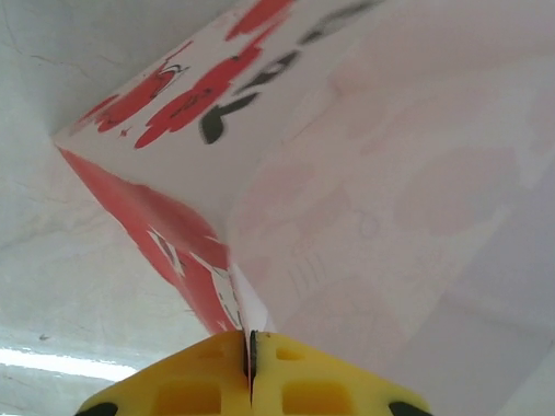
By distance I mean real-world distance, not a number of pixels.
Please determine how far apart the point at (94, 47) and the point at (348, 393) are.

28.5cm

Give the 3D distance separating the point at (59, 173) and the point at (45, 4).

10.9cm

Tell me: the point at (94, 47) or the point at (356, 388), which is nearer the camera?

the point at (356, 388)

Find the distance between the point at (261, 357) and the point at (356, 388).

1.8cm

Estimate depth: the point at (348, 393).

7.0cm

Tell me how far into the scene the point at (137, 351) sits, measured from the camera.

32.0cm

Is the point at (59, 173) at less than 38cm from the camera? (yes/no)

yes

